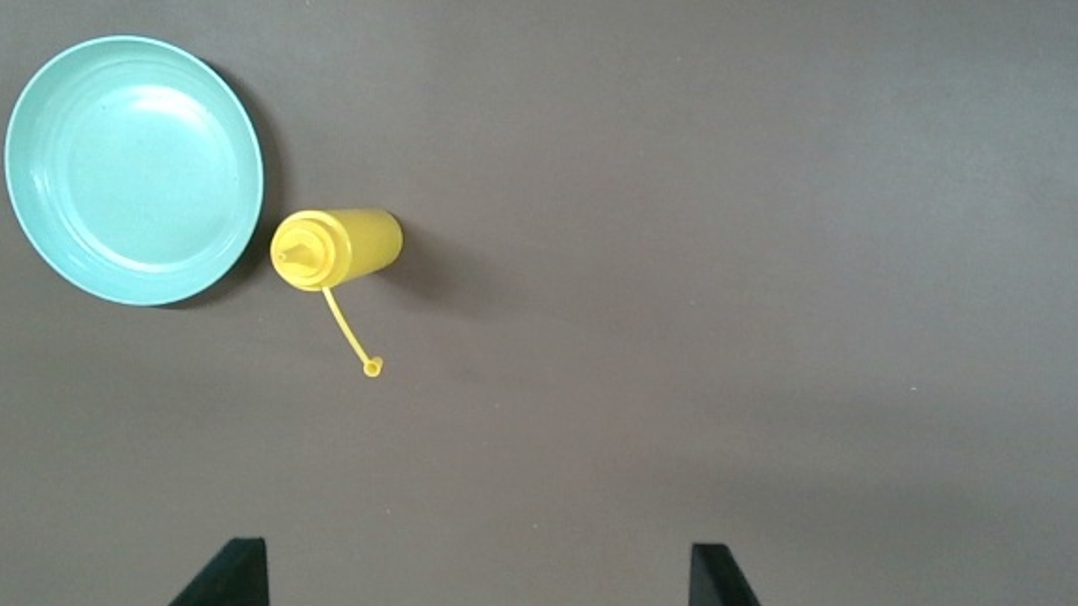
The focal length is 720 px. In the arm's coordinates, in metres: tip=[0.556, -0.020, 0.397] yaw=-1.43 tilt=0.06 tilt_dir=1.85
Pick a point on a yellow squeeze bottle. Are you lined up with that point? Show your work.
Yellow squeeze bottle: at (323, 250)
Going straight down, the gripper lands at: (543, 309)
Error right in the picture ~ -0.119 m
Error up in the picture ~ 0.055 m
Picture right, in the arm's axes = (cos(yaw), sin(yaw)) = (cos(-1.43), sin(-1.43)) = (0.140, -0.990)
Picture up, in the arm's axes = (-sin(yaw), cos(yaw)) = (0.990, 0.140)
Move = error right * picture right + error up * picture up = -0.119 * (0.140, -0.990) + 0.055 * (0.990, 0.140) = (0.038, 0.126) m
Target = tip + move = (0.556, -0.020) + (0.038, 0.126) = (0.594, 0.106) m
Length of the move = sqrt(0.038**2 + 0.126**2) = 0.132 m
Lined up (within 0.02 m)? 0.132 >= 0.02, so no
